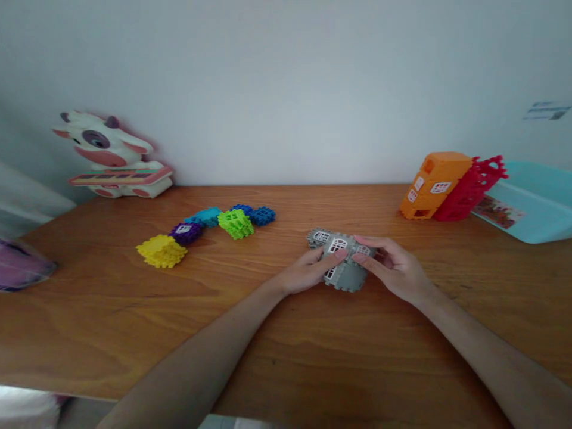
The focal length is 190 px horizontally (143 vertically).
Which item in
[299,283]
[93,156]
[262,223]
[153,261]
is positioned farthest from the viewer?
[93,156]

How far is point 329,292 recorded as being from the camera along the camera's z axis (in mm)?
308

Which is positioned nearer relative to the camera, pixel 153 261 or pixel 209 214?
pixel 153 261

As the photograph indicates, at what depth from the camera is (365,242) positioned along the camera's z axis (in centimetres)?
25.9

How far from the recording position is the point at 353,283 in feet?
0.888

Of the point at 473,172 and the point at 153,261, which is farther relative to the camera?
the point at 153,261

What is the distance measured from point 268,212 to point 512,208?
1.678 feet

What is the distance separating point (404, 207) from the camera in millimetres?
439

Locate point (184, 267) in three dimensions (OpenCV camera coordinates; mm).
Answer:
(-204, 139, 391)

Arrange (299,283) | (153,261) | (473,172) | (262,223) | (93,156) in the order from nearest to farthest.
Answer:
(299,283), (473,172), (153,261), (262,223), (93,156)

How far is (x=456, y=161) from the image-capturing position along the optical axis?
11.78 inches

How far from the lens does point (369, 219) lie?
1.473 ft

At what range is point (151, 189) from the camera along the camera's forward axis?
0.611 metres

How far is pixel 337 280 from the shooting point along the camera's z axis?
0.259m

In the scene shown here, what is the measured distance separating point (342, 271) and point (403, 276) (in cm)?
7.9

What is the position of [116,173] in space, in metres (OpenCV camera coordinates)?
(-0.524, -0.171, 0.596)

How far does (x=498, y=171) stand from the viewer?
11.82 inches

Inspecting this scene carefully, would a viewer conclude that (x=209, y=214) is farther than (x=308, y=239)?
Yes

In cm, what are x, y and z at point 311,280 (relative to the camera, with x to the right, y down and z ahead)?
(3.8, 12.6, 27.3)

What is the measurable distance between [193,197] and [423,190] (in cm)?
64.1

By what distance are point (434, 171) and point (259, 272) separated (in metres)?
0.407

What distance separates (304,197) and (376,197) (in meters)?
0.204

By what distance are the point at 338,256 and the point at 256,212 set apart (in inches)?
10.71
